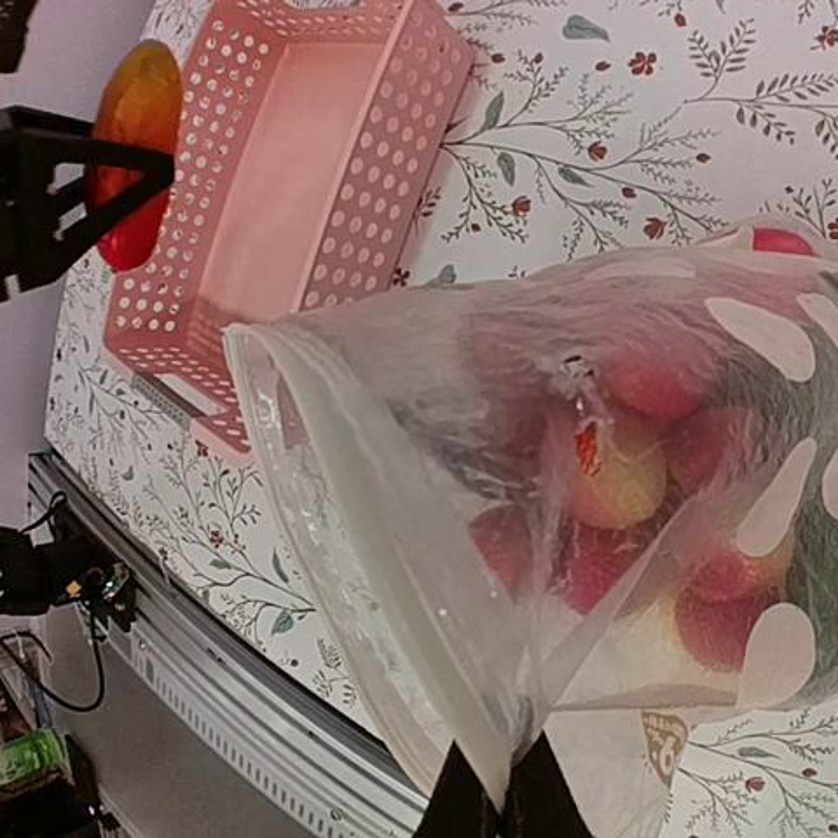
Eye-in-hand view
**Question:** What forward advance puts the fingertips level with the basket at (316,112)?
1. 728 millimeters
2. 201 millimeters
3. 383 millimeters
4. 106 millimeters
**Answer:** 3. 383 millimeters

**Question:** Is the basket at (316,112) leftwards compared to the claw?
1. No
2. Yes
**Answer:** 2. Yes

